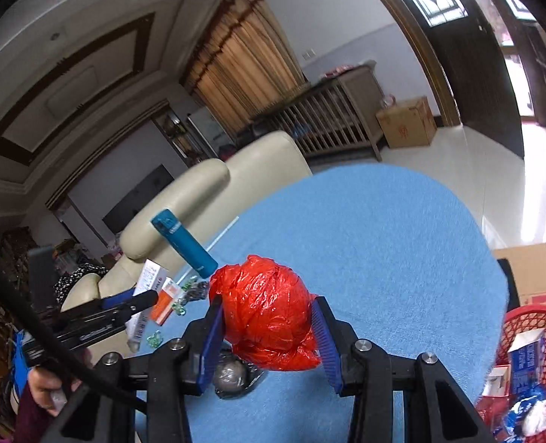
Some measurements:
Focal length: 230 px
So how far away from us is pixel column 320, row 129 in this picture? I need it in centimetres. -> about 214.0 cm
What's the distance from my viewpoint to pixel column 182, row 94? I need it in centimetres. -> about 413.7 cm
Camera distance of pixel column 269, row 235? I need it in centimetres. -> about 60.4 cm
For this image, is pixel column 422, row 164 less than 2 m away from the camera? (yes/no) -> yes
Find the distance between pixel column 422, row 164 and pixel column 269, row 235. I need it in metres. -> about 1.512 m
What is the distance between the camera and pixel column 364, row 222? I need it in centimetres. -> about 42.5 cm
